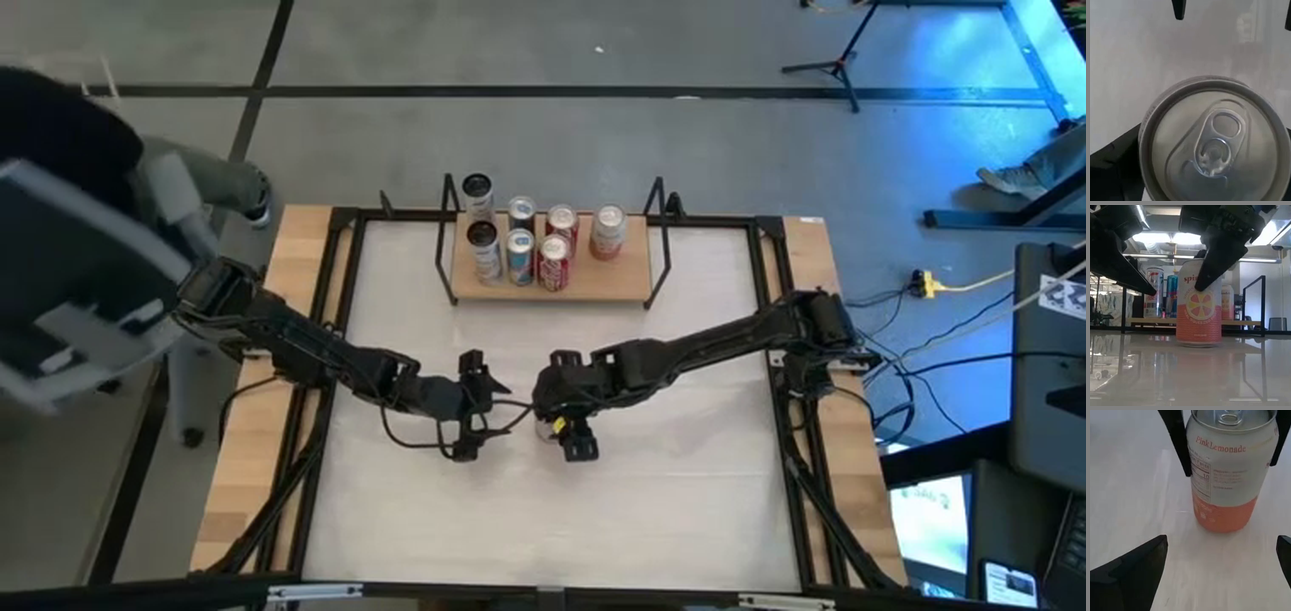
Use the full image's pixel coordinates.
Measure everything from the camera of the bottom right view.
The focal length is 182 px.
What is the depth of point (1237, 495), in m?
0.145
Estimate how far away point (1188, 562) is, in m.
0.188
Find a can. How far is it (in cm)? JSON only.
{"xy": [1230, 468], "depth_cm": 12.1}
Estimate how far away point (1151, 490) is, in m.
0.244
